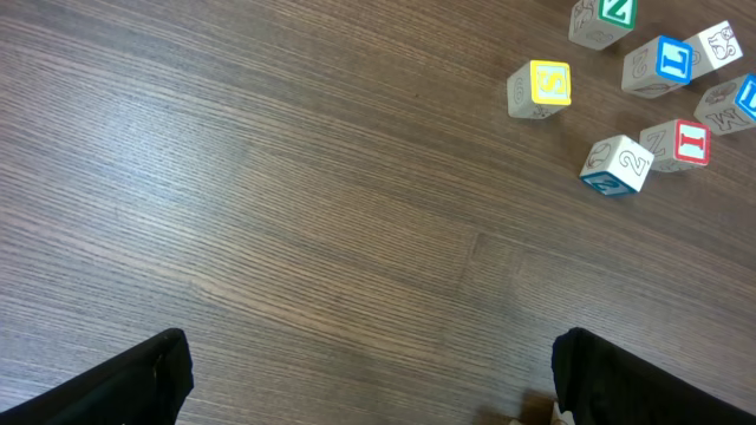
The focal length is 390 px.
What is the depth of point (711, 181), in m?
0.311
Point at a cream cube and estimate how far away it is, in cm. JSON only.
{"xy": [618, 163], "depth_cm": 26.0}
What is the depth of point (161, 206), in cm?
23.1
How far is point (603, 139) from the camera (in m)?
0.294
